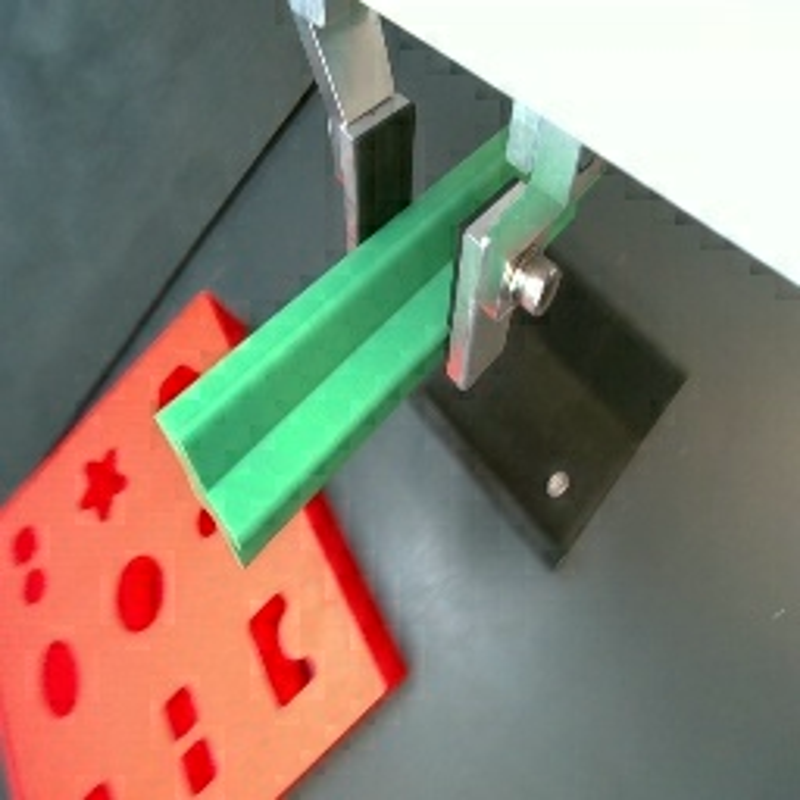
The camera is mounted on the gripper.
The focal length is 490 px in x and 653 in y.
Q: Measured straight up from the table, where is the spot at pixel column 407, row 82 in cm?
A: 0.0
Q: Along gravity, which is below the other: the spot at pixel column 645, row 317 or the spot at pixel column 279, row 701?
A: spot at pixel column 645, row 317
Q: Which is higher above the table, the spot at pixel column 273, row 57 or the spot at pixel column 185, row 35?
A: spot at pixel column 185, row 35
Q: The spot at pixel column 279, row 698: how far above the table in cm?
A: 4.6
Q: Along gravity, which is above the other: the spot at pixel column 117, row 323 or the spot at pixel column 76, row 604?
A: spot at pixel column 76, row 604
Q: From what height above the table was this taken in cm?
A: 31.3
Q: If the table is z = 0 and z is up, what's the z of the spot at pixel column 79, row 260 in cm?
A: 4.8
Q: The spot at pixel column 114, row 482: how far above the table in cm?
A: 4.7
